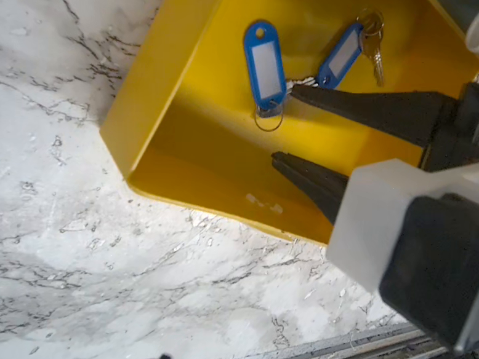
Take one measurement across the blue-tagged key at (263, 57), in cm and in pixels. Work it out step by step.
True size ≈ 5.5 cm
Opposite edges: (257, 21), (274, 115)
Apparent size = √((274 − 257)² + (115 − 21)²) = 96 px
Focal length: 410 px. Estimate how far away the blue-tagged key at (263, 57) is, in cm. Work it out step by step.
Distance from the camera = focal length × true size / apparent size = 410 × 5.5 / 96 = 23.5 cm
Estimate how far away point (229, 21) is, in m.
0.23
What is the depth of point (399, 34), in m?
0.31
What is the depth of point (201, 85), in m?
0.23
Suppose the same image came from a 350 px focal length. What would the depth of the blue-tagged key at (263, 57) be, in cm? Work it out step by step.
Distance from the camera = focal length × true size / apparent size = 350 × 5.5 / 96 = 20.1 cm
